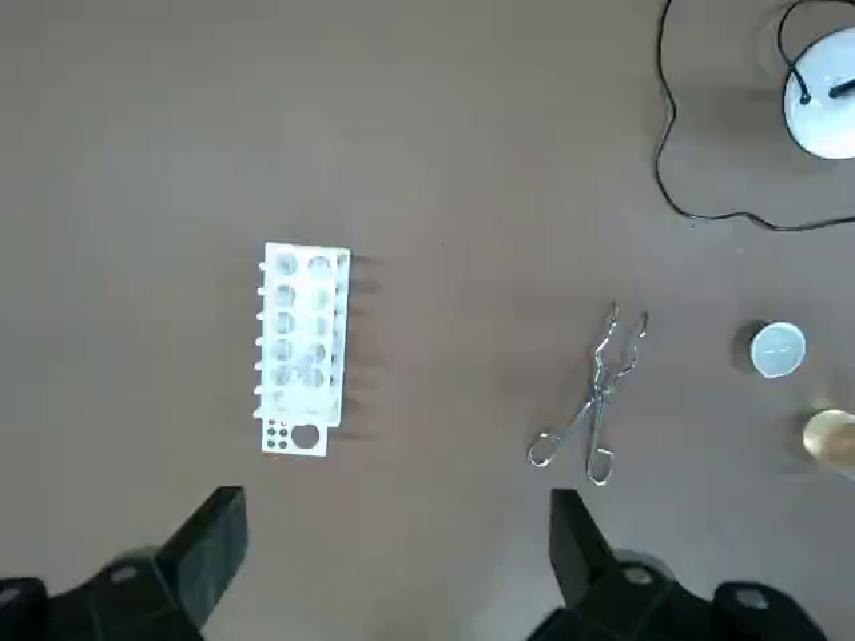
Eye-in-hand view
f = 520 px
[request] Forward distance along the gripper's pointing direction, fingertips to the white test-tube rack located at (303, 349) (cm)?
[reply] 38.2 centimetres or so.
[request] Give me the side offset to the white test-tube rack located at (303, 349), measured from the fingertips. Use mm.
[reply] Close to 129 millimetres left.
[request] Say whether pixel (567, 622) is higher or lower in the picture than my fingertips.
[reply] Pixel (567, 622) is lower in the picture.
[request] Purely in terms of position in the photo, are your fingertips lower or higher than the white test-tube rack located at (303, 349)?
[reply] The fingertips are lower in the photo.
